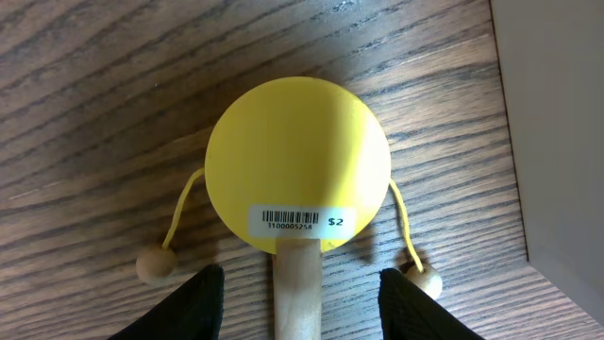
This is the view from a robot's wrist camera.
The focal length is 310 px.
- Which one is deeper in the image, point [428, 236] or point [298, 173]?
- point [428, 236]
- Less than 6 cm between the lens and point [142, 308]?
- no
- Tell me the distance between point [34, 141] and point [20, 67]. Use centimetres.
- approximately 2.0 cm
